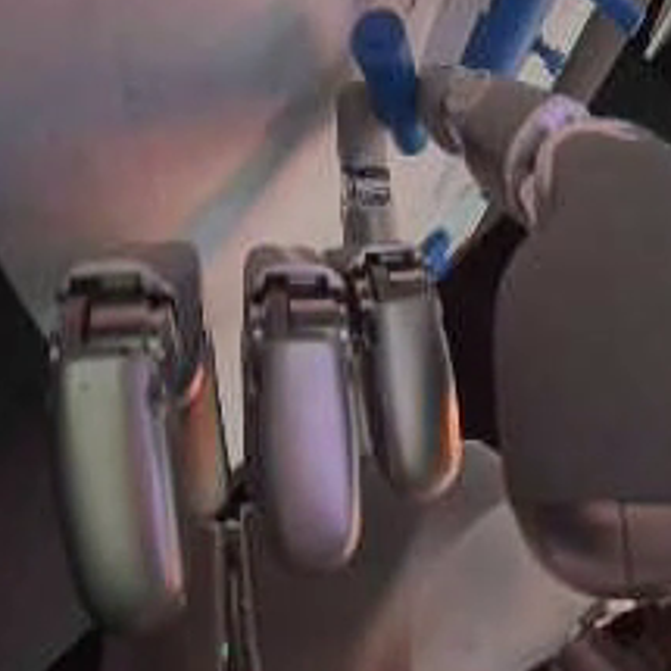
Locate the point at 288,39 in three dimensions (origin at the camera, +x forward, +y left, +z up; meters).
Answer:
(0.102, 0.015, 0.062)

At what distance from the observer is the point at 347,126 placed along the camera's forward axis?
0.128 metres

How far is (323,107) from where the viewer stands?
0.132 meters

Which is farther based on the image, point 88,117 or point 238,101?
point 238,101

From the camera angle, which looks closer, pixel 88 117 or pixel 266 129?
pixel 88 117

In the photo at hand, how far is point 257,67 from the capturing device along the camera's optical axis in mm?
102

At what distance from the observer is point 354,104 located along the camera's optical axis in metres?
0.127

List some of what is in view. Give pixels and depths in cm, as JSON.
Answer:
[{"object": "block", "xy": [507, 17], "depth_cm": 12.0}]

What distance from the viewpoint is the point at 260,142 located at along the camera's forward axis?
4.87 inches

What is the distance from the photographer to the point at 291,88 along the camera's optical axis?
0.384 feet

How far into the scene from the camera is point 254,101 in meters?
0.110

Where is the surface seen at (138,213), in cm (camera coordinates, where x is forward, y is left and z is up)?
(11.0, 5.5, 2.3)

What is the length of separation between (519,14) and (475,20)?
0.81 inches

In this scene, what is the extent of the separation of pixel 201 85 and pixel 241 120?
1.9 centimetres

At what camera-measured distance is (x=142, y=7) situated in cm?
7.1
